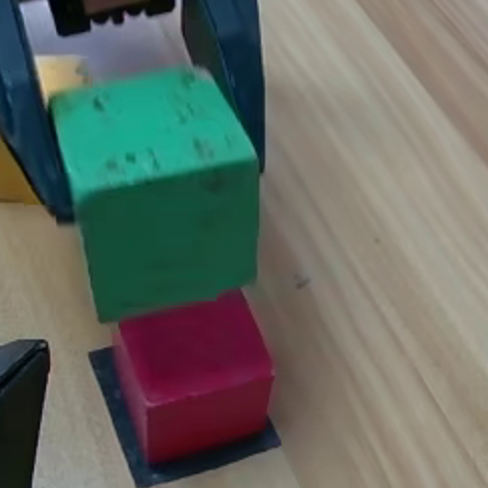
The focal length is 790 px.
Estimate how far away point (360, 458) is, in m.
0.26
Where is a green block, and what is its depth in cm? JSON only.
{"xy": [163, 189], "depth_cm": 17.0}
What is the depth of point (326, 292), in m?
0.30
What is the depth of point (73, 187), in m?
0.17
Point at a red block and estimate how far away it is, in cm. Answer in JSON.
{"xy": [195, 374], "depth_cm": 22.9}
